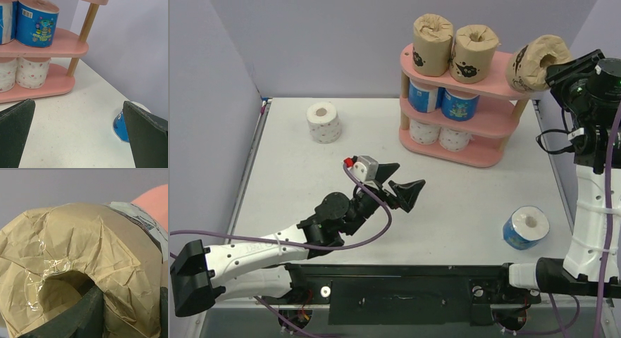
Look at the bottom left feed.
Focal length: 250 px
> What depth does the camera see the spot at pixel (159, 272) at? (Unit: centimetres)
12.7 cm
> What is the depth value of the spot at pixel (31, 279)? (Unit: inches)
5.8 in
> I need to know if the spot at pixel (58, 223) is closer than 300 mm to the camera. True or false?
True
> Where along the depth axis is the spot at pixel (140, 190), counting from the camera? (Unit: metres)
0.590 m
